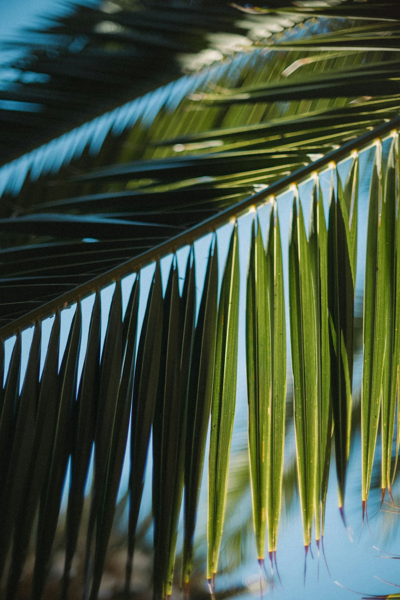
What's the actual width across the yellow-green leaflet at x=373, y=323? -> 0.8 inches
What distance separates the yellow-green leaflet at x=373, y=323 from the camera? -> 21.0 inches
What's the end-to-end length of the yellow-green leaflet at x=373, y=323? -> 13.8 inches
